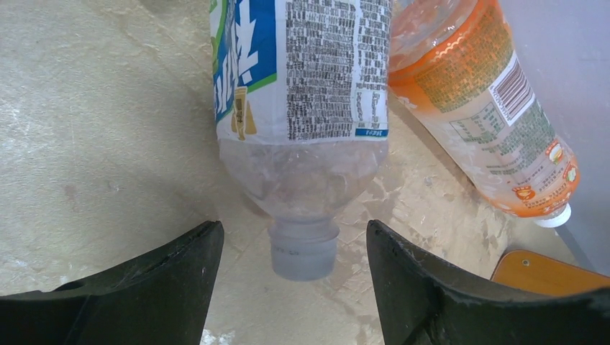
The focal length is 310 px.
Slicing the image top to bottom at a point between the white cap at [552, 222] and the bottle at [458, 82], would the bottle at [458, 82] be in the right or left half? left
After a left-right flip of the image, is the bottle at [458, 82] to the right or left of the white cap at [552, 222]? right
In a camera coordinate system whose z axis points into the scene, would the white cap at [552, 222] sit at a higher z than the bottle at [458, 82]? yes
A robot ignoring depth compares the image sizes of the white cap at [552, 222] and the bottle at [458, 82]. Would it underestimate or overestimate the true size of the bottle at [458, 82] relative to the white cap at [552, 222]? overestimate
